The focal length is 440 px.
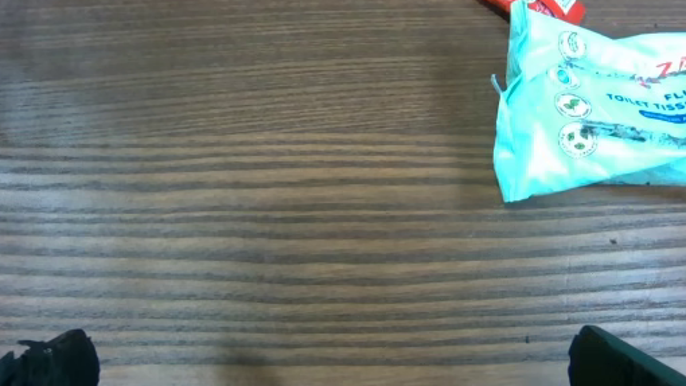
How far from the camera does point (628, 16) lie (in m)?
0.219

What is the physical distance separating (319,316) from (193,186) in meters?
0.072

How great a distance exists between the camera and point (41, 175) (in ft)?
0.558

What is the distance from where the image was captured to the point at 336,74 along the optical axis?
0.638ft

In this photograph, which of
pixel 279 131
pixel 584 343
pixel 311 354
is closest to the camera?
pixel 584 343

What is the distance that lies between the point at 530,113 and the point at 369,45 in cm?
7.7

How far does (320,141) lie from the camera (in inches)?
7.28

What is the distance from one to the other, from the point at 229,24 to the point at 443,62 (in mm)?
98

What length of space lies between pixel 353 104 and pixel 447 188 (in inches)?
2.15

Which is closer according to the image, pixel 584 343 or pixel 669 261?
pixel 584 343

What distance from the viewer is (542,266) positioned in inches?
7.06

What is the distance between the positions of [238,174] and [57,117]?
0.254ft

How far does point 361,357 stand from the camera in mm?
163

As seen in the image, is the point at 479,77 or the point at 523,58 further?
the point at 479,77

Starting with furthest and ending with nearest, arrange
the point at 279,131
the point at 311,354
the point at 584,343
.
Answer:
the point at 279,131, the point at 311,354, the point at 584,343

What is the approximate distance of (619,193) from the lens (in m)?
0.192

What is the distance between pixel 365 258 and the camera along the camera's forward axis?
0.569ft

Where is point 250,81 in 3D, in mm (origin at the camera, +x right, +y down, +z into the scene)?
(-40, -48, 190)

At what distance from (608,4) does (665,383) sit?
0.215m

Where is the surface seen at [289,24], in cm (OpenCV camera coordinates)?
(-2.4, -7.6, 19.9)

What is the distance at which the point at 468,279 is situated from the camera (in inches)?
6.89

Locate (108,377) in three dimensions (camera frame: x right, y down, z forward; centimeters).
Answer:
(-4.9, 3.9, 9.0)

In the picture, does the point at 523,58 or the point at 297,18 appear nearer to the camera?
the point at 523,58
